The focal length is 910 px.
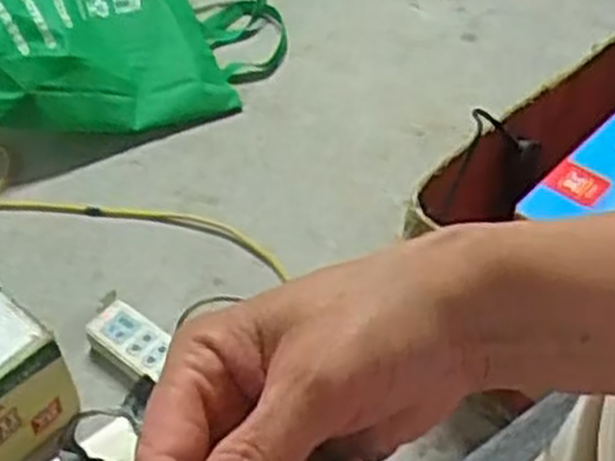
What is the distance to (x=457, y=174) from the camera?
831mm

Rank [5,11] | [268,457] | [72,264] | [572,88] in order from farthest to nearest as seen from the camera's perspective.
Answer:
[5,11] > [72,264] > [572,88] > [268,457]

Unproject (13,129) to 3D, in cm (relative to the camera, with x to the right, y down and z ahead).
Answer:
(-38.2, -13.0, 115.8)

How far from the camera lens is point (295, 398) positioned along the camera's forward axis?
0.881 ft

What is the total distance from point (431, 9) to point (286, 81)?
0.873 feet

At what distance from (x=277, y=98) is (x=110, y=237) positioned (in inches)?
11.82

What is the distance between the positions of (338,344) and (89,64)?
97.6 cm

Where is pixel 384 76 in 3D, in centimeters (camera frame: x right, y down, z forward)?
(10.5, -21.1, 123.8)

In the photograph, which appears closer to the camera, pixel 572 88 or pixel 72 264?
pixel 572 88

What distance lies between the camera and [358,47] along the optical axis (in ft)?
4.213

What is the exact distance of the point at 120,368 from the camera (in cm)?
94.1

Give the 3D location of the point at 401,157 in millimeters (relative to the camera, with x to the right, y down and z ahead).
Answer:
(115, -90, 1114)

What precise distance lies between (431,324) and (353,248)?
75.9cm

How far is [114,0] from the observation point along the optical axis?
1256 mm

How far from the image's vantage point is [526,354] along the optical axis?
1.053 feet

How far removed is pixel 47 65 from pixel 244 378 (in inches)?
37.84

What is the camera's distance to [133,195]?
112.9cm

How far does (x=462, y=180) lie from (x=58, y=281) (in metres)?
0.485

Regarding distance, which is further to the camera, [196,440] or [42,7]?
[42,7]

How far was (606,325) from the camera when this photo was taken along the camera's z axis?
31.8 centimetres

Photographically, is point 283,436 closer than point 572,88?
Yes

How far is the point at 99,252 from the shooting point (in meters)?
1.064

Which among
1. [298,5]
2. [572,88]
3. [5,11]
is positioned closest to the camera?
[572,88]
